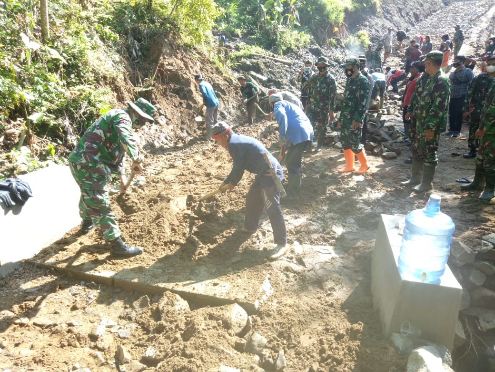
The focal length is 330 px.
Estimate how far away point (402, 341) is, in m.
2.516
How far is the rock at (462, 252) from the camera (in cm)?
326.6
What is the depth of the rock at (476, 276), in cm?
319.3
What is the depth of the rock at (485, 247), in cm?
340.5
